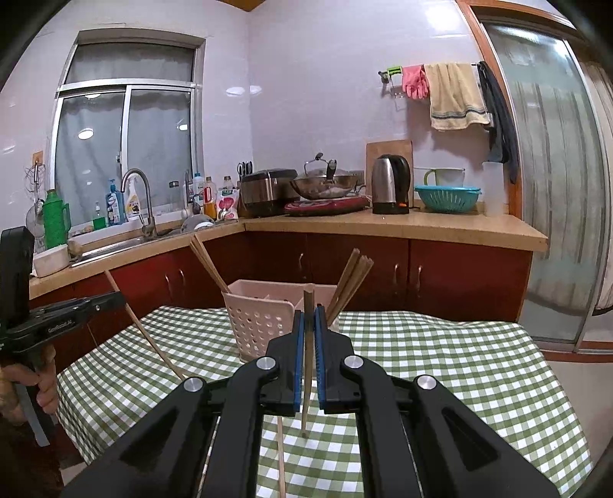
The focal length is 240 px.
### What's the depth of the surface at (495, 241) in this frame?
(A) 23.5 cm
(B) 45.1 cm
B

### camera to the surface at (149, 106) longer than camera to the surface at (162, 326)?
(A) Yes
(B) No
A

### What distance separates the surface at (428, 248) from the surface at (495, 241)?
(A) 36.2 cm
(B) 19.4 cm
B

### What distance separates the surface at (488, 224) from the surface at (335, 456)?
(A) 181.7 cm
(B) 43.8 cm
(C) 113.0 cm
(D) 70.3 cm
D

